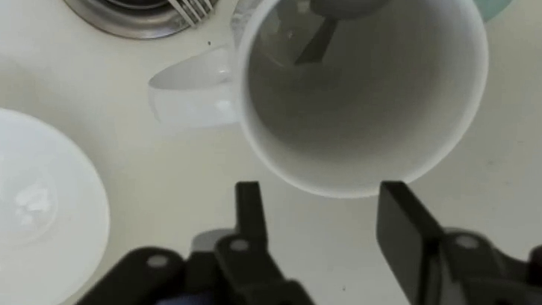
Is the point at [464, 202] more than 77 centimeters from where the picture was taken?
No.

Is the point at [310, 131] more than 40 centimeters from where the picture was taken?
No.

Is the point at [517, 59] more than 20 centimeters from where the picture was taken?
Yes.

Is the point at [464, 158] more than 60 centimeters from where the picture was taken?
No.

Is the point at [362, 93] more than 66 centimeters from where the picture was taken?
No.

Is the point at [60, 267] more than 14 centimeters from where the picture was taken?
No.

